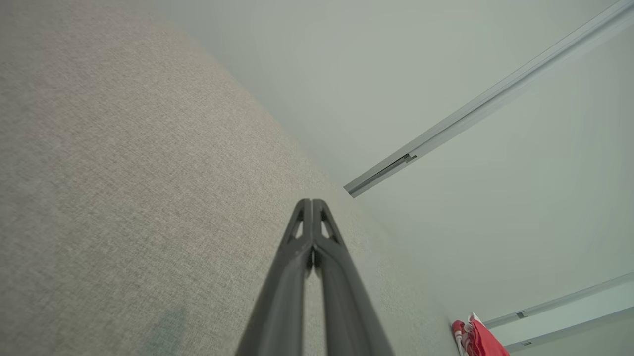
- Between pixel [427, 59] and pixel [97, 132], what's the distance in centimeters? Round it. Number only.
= 67
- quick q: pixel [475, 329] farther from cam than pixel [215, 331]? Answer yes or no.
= yes
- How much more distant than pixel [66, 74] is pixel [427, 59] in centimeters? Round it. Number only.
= 44
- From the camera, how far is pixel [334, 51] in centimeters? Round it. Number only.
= 62
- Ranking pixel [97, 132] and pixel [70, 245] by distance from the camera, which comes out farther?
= pixel [97, 132]
